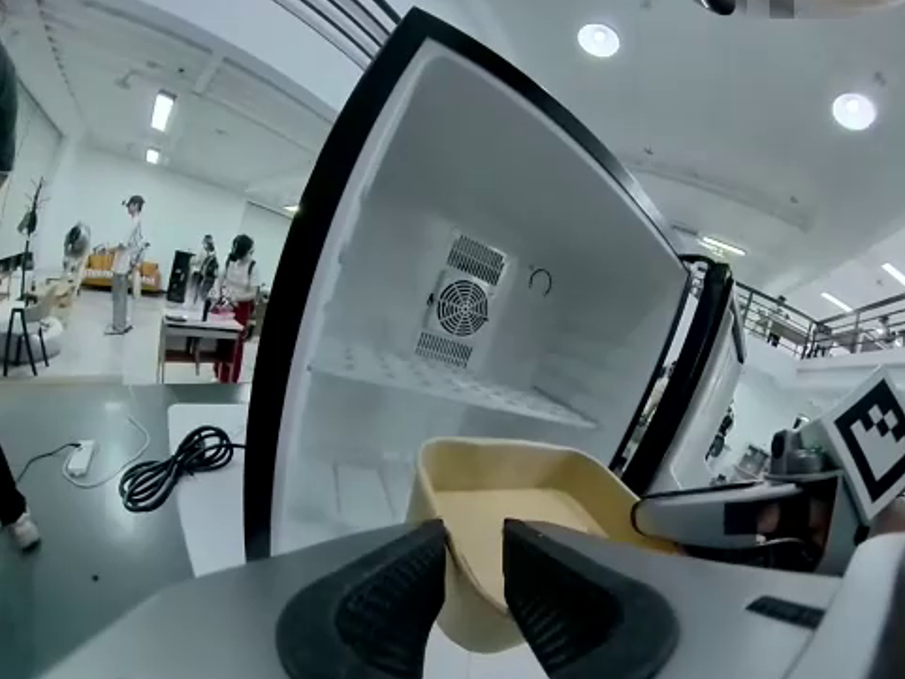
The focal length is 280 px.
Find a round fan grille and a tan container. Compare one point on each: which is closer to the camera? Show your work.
Round fan grille: at (463, 301), depth ~ 40.1 cm
Tan container: at (473, 484), depth ~ 17.7 cm
Depths: 17.7 < 40.1
Closer to the camera: tan container
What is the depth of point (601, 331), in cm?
40.2
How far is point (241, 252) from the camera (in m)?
2.01
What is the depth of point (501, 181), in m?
0.27
